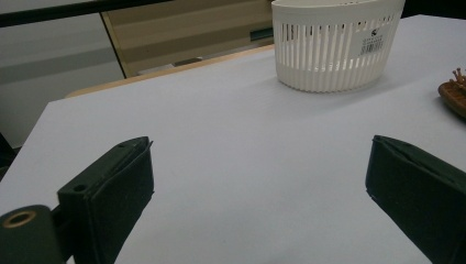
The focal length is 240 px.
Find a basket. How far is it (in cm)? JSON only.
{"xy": [334, 34], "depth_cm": 25.6}
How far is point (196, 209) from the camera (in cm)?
17.6
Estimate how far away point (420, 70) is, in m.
0.326
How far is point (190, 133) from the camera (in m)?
0.260
